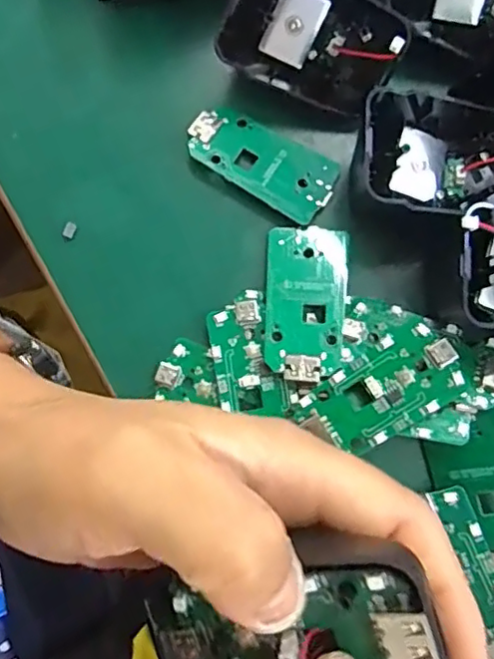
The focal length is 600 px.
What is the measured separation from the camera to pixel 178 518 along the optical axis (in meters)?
0.12

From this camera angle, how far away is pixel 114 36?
26.2cm

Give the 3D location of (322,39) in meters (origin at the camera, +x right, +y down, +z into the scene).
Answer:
(0.031, -0.119, 0.244)

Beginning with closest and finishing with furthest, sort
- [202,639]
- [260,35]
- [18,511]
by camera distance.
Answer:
[18,511] < [202,639] < [260,35]

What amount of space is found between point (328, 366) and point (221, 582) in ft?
0.40

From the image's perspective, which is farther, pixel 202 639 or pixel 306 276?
pixel 306 276

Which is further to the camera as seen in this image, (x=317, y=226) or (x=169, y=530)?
(x=317, y=226)

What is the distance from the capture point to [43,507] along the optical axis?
0.417ft

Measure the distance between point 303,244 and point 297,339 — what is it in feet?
0.13

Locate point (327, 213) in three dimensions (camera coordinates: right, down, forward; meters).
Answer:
(0.033, -0.048, 0.246)

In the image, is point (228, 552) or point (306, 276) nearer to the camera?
point (228, 552)

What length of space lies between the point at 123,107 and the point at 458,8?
145 millimetres

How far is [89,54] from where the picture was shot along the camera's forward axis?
0.858 feet

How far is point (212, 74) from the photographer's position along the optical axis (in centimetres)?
25.5

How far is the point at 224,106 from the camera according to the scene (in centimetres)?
25.3

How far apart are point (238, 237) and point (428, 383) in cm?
9.4

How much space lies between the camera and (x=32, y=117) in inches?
10.15

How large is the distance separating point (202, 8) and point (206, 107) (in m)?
0.05

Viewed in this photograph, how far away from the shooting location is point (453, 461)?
0.756 feet

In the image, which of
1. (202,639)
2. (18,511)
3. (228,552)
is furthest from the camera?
(202,639)

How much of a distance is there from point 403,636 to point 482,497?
0.10 metres

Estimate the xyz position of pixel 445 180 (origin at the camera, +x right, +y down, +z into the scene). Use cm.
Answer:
(7.9, -5.9, 24.0)

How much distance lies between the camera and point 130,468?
0.392 ft
